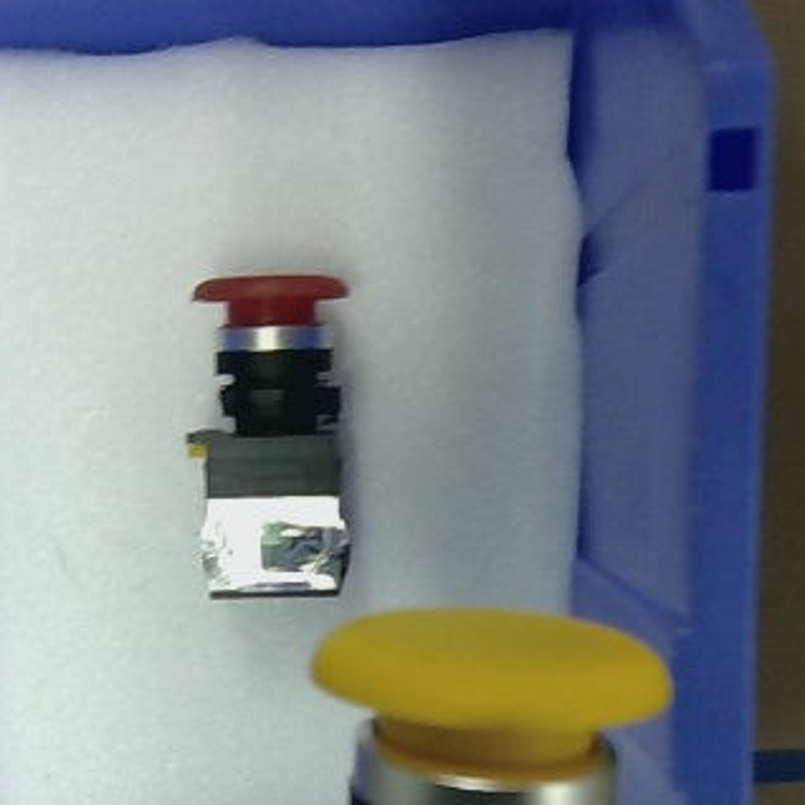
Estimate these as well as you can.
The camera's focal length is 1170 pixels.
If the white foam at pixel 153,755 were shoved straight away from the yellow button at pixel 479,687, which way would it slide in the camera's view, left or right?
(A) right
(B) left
(B) left

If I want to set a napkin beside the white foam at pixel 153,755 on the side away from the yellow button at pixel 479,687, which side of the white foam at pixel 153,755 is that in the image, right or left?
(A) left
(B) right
(A) left

